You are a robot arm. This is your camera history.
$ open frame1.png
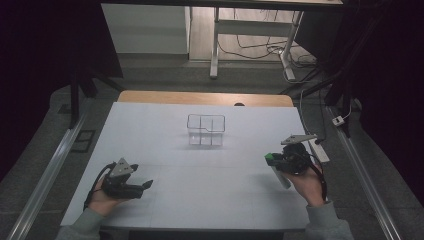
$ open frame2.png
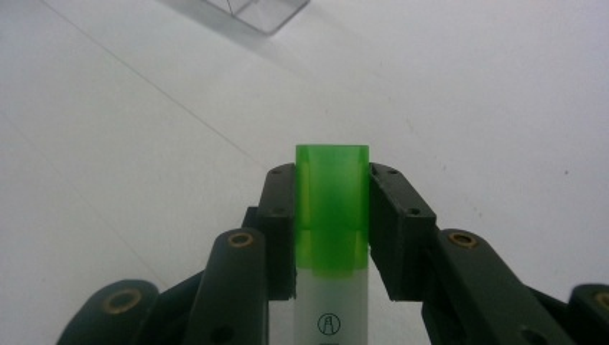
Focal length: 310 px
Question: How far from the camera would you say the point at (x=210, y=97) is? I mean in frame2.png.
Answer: 23.9 cm

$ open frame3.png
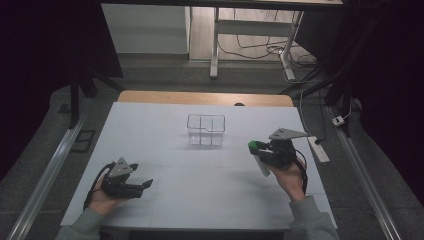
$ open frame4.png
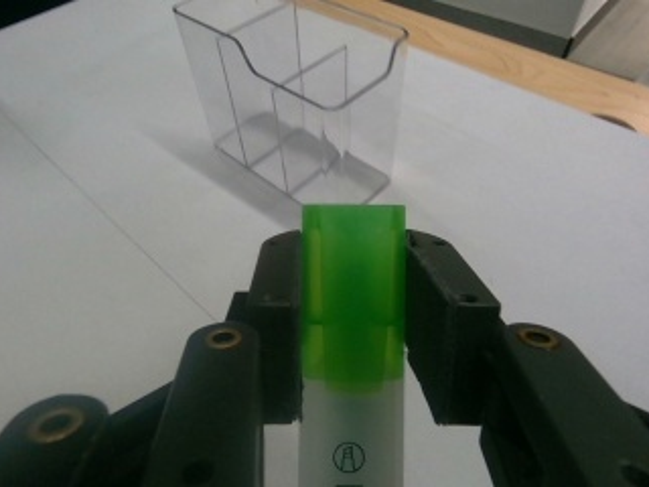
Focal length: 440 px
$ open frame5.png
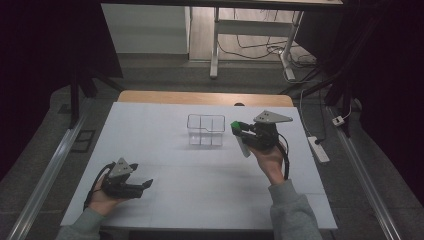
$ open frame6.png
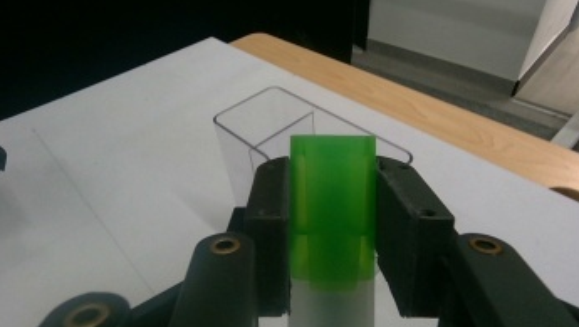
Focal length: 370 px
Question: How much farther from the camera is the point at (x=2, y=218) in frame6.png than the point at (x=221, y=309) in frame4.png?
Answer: 9.6 cm

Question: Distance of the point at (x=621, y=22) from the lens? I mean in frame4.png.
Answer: 174.0 cm

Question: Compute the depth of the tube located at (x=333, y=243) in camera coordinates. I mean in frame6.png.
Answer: 9.2 cm

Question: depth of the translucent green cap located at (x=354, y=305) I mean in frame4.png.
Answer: 9.2 cm

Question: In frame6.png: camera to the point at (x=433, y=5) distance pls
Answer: 166.2 cm

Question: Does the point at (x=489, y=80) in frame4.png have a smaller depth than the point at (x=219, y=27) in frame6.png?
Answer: Yep

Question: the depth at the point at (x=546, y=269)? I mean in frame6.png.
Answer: 26.1 cm

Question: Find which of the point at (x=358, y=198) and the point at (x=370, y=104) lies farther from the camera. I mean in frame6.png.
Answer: The point at (x=370, y=104)

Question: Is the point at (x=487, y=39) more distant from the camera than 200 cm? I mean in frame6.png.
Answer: Nope

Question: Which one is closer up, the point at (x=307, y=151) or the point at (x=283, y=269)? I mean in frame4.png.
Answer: The point at (x=283, y=269)

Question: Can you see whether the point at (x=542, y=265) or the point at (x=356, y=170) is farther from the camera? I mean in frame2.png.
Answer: The point at (x=542, y=265)

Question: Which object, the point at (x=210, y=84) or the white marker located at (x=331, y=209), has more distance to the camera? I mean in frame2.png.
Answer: The point at (x=210, y=84)

